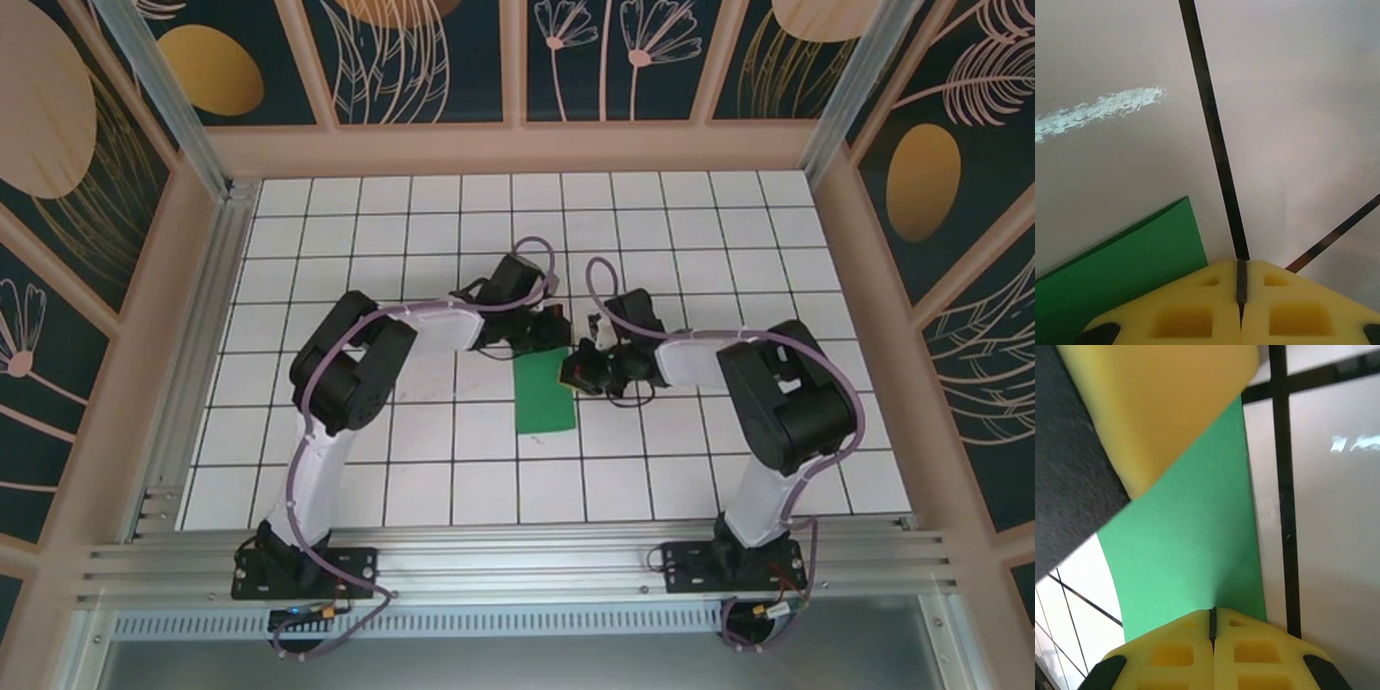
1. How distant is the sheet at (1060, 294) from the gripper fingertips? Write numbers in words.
four centimetres
